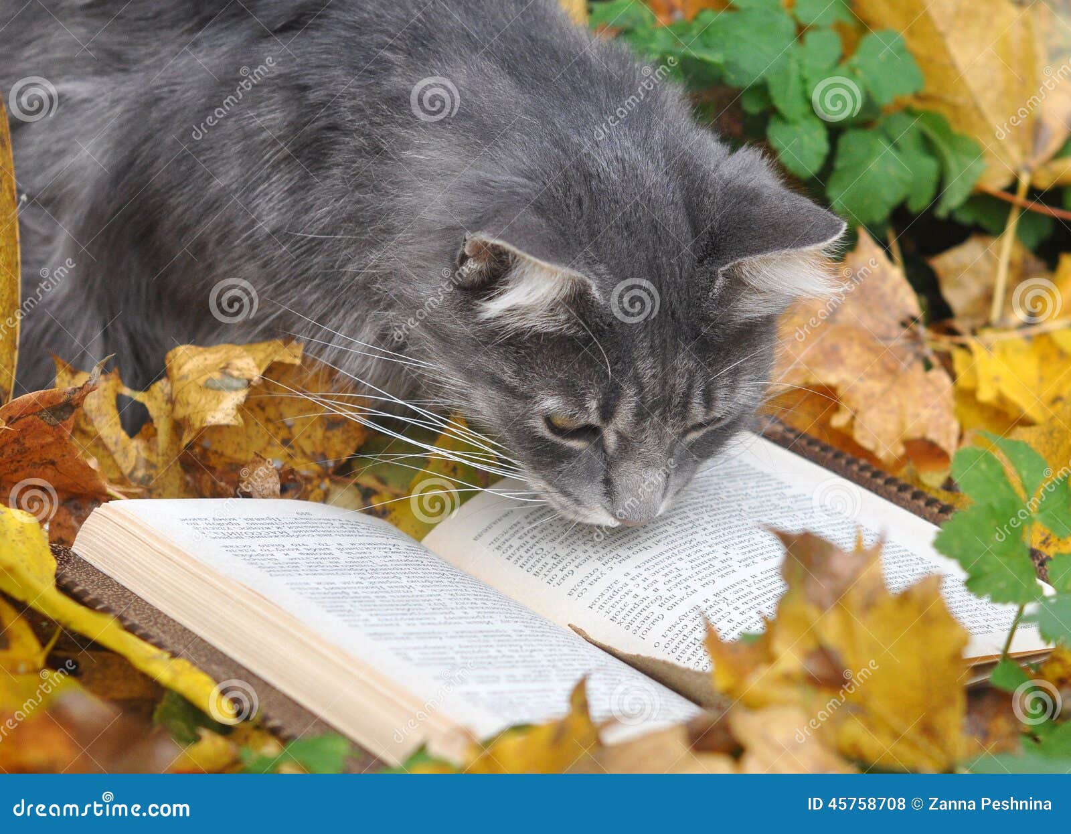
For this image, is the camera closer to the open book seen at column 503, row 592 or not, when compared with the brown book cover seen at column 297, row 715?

no

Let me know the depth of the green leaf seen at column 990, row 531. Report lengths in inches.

approx. 17.3 inches

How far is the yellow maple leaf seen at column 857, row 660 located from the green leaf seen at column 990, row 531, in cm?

approx. 5.4 centimetres

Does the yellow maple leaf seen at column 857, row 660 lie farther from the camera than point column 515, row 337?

no

